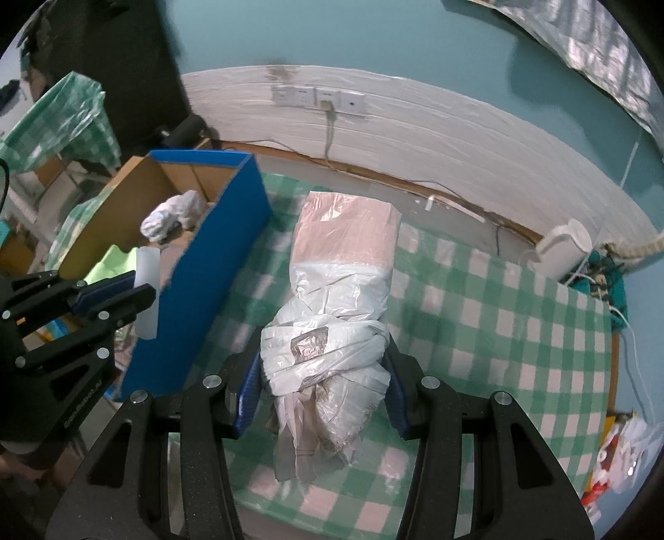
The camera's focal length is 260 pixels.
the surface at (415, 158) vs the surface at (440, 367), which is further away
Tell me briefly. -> The surface at (415, 158) is further.
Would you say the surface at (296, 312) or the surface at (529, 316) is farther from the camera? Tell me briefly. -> The surface at (529, 316), I'd say.
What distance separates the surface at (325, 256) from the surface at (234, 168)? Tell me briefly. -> approx 10.5 inches
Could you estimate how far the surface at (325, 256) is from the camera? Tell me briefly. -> Estimated at 4.0 inches.
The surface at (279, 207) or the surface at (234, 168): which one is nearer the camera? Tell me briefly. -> The surface at (234, 168) is closer.
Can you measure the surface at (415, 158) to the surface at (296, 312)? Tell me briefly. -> 32.9 inches or so.
